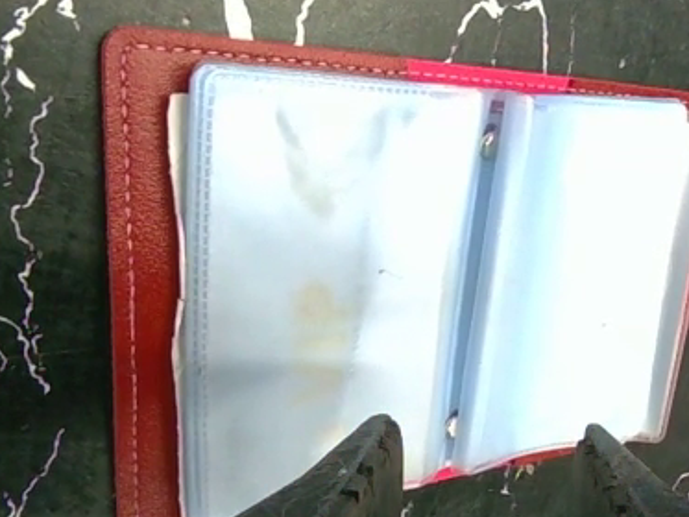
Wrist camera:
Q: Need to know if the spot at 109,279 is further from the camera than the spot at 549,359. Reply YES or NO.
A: NO
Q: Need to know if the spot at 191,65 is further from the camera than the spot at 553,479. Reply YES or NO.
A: NO
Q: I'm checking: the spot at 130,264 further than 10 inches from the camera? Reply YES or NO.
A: NO
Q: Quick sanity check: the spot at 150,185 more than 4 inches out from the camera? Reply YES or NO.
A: YES
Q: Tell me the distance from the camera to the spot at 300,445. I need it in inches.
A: ~6.9 inches
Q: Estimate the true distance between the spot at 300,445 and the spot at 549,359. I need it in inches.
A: ~2.7 inches
